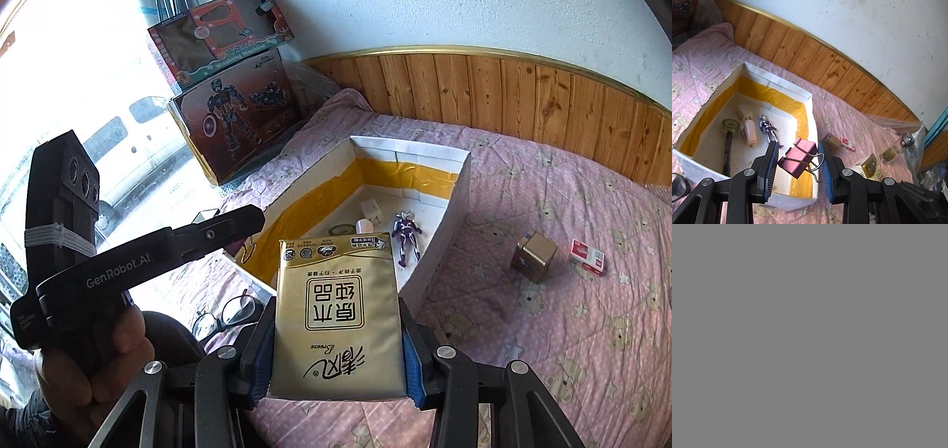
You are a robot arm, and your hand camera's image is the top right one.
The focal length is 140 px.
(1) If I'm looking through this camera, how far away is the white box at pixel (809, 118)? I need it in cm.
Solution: 37 centimetres.
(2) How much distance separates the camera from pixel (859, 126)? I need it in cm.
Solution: 74 centimetres.
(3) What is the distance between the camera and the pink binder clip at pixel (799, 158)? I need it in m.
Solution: 0.11 metres.
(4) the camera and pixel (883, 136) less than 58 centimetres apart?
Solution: No.
